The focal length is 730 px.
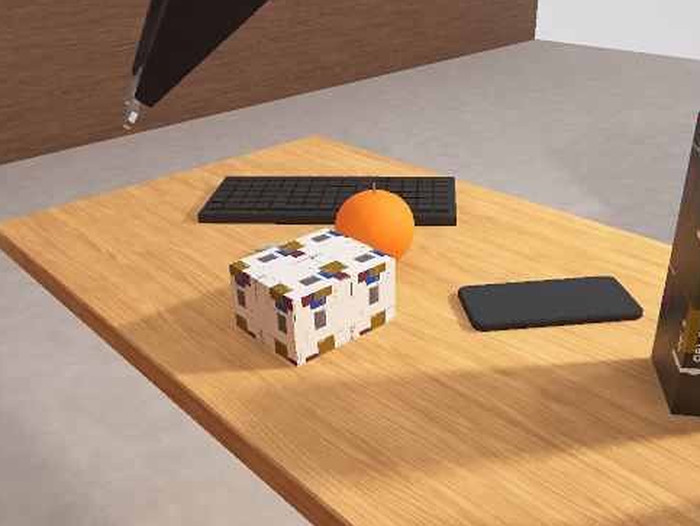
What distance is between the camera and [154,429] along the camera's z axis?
1.588 metres

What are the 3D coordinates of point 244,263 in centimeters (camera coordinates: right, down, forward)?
(-9.0, 0.0, 62.6)

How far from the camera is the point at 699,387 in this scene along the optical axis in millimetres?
509

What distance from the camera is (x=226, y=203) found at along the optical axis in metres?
0.878

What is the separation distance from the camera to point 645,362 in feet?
1.909

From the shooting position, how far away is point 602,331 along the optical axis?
62.7cm

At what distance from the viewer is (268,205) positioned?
34.23 inches

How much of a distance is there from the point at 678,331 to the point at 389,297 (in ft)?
0.765

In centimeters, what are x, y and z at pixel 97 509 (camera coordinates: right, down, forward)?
(-48.1, 47.0, 137.7)

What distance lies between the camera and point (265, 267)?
2.025 ft

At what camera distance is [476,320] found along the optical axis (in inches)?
24.90

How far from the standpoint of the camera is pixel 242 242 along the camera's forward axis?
2.678 feet

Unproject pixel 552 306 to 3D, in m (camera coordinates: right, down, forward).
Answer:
(0.179, 0.039, 0.651)
